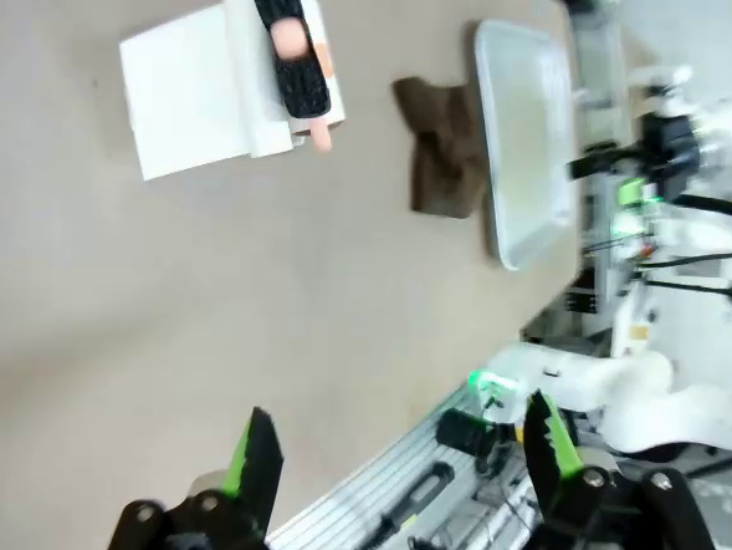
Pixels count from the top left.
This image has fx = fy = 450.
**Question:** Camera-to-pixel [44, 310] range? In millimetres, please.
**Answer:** 241 mm

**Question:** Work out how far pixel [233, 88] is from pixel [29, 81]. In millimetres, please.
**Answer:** 142 mm

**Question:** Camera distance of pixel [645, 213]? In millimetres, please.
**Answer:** 1993 mm

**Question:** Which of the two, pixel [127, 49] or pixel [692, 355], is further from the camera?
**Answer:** Pixel [692, 355]

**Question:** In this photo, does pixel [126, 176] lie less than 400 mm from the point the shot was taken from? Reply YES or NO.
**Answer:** YES

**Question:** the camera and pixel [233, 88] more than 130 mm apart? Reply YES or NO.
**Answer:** YES

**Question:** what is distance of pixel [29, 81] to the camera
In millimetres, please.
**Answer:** 214 mm

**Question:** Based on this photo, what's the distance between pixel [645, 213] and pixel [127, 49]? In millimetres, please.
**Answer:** 2369 mm

